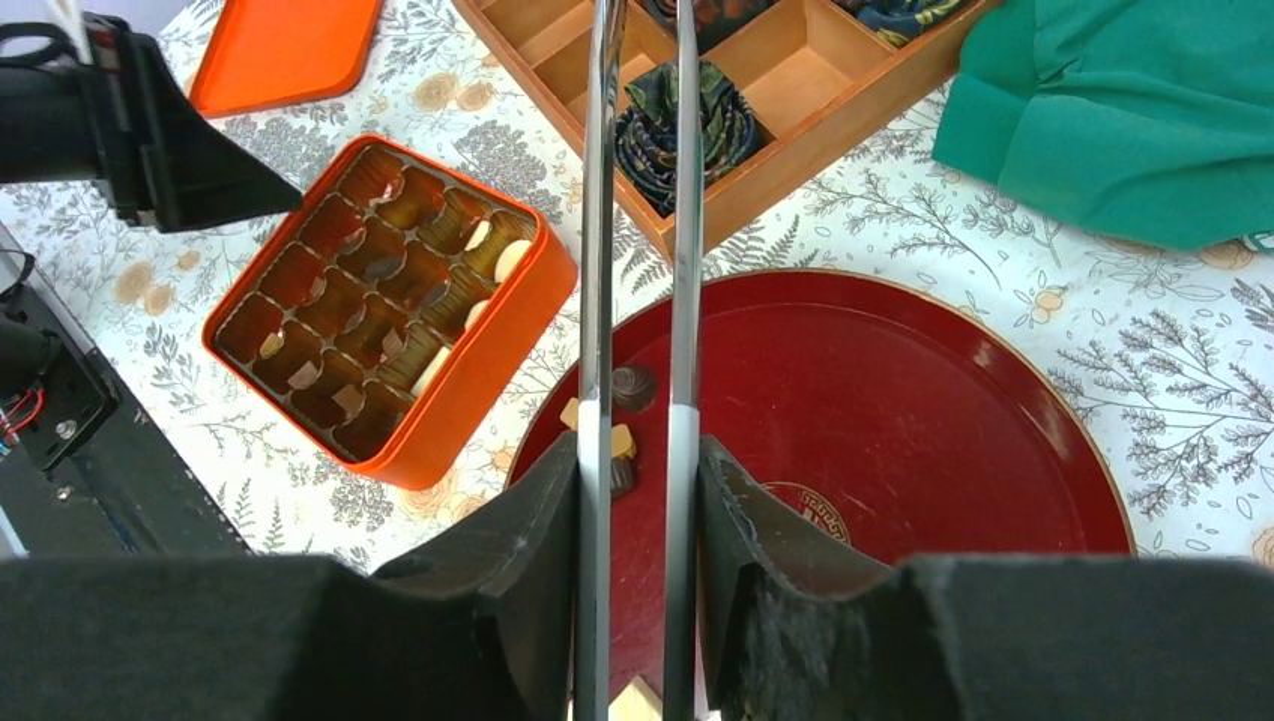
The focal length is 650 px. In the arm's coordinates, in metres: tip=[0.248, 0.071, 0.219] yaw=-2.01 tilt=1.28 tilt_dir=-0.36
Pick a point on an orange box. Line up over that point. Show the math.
Orange box: at (352, 329)
Going straight down, the gripper lands at: (639, 447)
Error right in the picture: about -0.246 m
Error up in the picture: about 0.147 m
Picture right, in the arm's axes = (cos(yaw), sin(yaw)) = (cos(-2.01), sin(-2.01)) = (-0.425, -0.905)
Picture up, in the arm's axes = (-sin(yaw), cos(yaw)) = (0.905, -0.425)
Move = error right * picture right + error up * picture up = -0.246 * (-0.425, -0.905) + 0.147 * (0.905, -0.425) = (0.238, 0.160) m
New position = tip + move = (0.248, 0.071) + (0.238, 0.160) = (0.486, 0.231) m
Distance to move = sqrt(0.238^2 + 0.160^2) = 0.287 m
Lined up before moving (within 0.02 m)? 0.287 >= 0.02, so no
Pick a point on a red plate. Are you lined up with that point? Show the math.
Red plate: at (896, 424)
Going straight down, the gripper lands at: (639, 447)
Error right in the picture: about 0.083 m
Error up in the picture: about 0.063 m
Picture right, in the arm's axes = (cos(yaw), sin(yaw)) = (cos(-2.01), sin(-2.01)) = (-0.425, -0.905)
Picture up, in the arm's axes = (-sin(yaw), cos(yaw)) = (0.905, -0.425)
Move = error right * picture right + error up * picture up = 0.083 * (-0.425, -0.905) + 0.063 * (0.905, -0.425) = (0.022, -0.102) m
New position = tip + move = (0.248, 0.071) + (0.022, -0.102) = (0.270, -0.031) m
Distance to move = sqrt(0.022^2 + (-0.102)^2) = 0.104 m
Lined up (within 0.02 m)? 0.104 >= 0.02, so no
